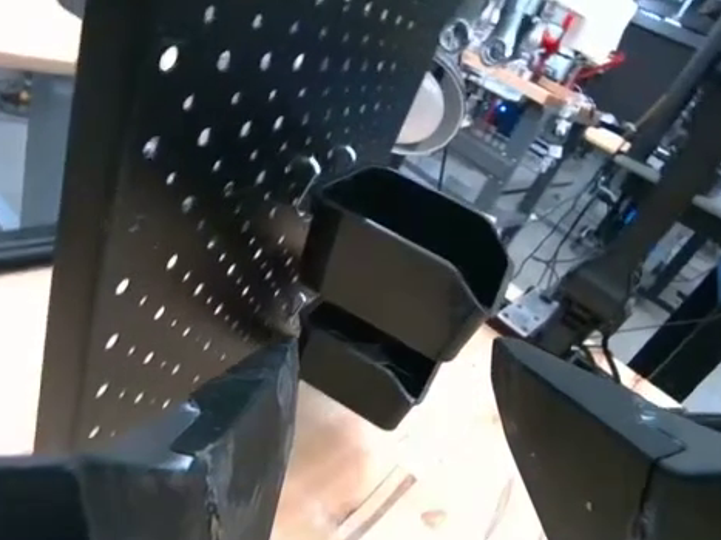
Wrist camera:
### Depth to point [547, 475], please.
Estimated at 8.3 cm.

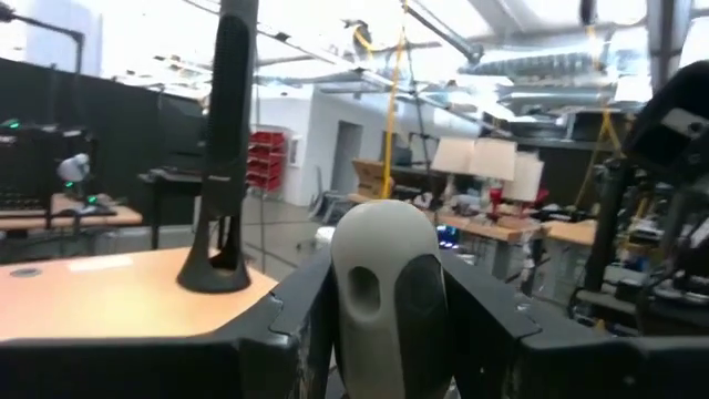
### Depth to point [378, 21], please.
Estimated at 399.6 cm.

